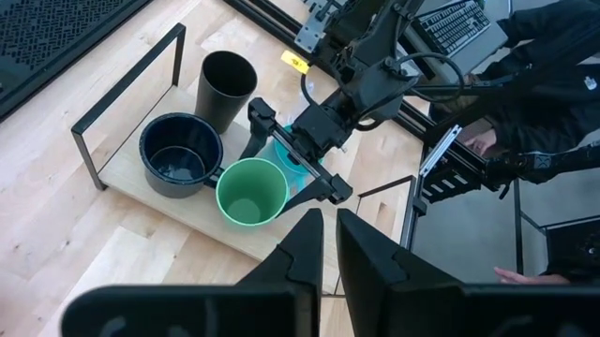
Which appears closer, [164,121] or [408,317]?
[408,317]

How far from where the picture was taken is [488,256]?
2.156 meters

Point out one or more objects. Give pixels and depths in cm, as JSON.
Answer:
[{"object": "empty green cup", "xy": [250, 191], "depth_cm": 45.6}]

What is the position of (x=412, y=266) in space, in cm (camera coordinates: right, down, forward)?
(2.3, 2.0, 6.5)

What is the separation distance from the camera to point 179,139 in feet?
1.490

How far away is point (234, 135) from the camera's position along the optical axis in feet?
1.741

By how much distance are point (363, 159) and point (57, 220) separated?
572 millimetres

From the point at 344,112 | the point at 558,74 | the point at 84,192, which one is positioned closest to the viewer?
the point at 344,112

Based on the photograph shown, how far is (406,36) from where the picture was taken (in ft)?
2.944

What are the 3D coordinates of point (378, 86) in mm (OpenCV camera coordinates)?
(91, -102, 365)

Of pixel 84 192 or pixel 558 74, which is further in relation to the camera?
pixel 558 74

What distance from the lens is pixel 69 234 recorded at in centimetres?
40.9

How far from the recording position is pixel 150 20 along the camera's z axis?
23.29 inches

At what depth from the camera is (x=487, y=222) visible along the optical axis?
2.292 metres

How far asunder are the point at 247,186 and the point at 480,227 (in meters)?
2.301

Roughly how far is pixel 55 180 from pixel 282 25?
22.45 inches

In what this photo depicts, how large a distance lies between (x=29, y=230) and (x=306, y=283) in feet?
1.611

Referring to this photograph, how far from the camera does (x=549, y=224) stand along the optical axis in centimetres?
265.0
